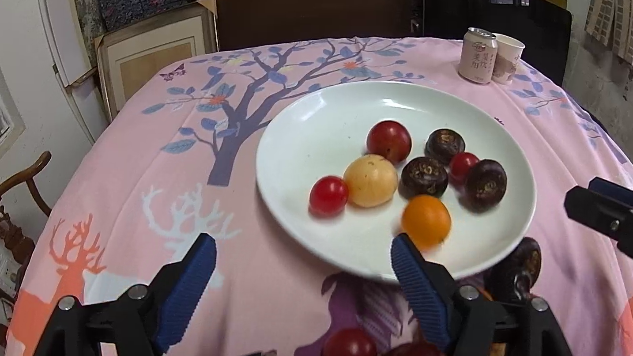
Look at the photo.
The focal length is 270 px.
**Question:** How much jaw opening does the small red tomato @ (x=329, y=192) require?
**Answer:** 1.1 inches

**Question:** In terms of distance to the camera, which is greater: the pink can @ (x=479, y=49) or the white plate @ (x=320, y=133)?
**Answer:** the pink can

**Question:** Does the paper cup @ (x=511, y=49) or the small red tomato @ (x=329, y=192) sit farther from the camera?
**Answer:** the paper cup

